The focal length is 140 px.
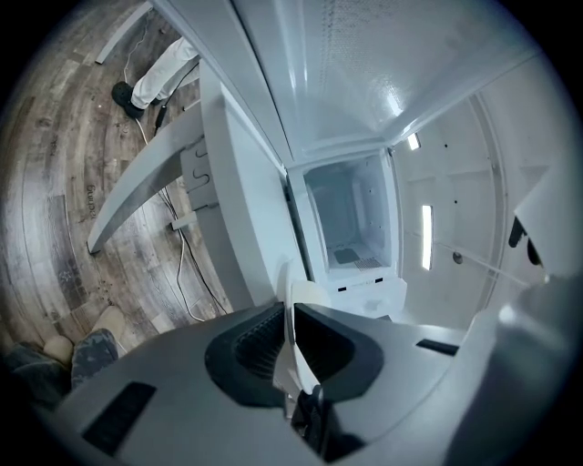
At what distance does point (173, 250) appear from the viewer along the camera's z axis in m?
0.647

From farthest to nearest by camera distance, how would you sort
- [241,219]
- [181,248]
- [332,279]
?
[181,248], [332,279], [241,219]

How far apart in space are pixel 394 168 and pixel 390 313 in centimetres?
36.7

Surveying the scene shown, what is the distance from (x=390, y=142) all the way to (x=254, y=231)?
0.923 ft

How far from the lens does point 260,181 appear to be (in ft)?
0.454

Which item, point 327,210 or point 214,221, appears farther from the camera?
point 327,210

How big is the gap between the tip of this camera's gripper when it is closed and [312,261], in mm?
212

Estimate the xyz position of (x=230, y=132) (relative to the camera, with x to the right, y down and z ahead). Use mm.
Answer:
(-43, -73, 81)

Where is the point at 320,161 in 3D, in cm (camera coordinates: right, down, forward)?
(6.0, -14.6, 25.3)

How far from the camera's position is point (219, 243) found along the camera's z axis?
123 mm

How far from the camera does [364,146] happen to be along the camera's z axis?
20.6 centimetres

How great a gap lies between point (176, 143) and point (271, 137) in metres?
0.104

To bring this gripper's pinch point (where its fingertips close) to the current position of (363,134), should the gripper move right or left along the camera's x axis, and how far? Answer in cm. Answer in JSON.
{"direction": "right", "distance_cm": 10.7}

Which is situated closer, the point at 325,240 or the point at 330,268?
the point at 330,268

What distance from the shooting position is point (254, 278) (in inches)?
3.96

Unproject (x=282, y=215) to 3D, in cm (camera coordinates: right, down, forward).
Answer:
(-1.2, -2.9, 21.1)

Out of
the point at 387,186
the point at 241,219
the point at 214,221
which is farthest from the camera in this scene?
the point at 387,186

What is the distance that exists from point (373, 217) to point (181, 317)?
1059 mm

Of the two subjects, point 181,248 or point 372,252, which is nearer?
point 372,252

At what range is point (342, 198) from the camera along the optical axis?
49.8 centimetres

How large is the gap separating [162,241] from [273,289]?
2.728ft

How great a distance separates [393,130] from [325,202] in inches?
14.25

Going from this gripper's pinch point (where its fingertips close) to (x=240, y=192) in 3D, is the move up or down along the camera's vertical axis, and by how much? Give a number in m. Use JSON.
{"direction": "up", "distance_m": 0.082}

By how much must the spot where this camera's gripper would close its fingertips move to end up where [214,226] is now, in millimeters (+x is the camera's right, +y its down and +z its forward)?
(-80, -61, 11)

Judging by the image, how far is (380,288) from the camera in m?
0.303

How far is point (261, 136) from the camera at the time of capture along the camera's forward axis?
0.417 ft

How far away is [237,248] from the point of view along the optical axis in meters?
0.097
